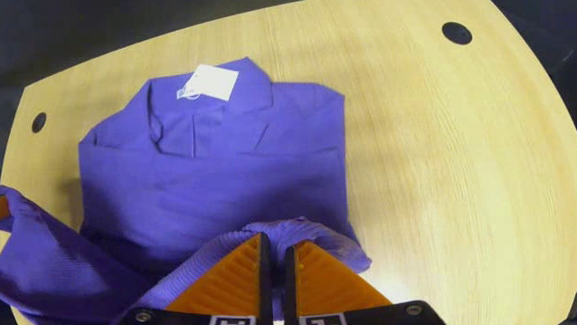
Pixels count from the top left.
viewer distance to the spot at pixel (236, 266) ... 11.9 centimetres
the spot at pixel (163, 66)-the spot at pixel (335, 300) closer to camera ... the spot at pixel (335, 300)
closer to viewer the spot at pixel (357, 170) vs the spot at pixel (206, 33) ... the spot at pixel (357, 170)
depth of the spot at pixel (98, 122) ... 42.0 centimetres
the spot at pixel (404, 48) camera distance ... 38.3 centimetres
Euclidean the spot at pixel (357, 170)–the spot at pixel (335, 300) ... 25.4 centimetres
